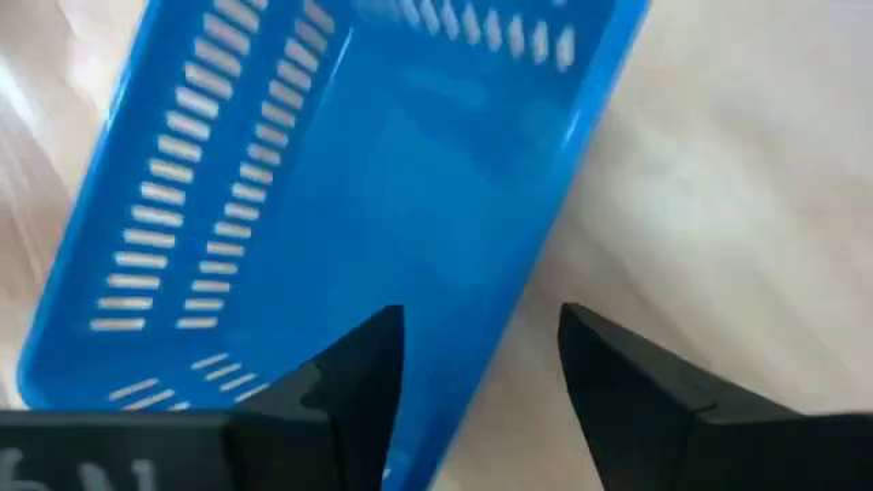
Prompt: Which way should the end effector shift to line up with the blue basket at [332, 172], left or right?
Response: left

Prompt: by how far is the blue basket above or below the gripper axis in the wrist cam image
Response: Estimate: 2.7 centimeters up.

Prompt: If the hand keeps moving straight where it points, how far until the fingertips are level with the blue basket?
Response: 5.5 centimeters forward.

